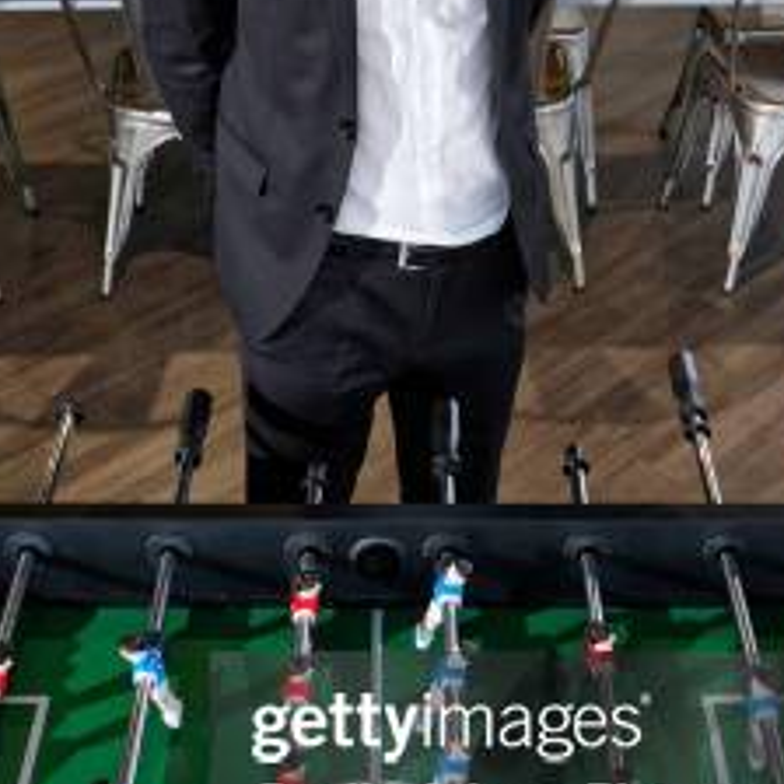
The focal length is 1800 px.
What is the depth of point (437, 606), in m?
1.842
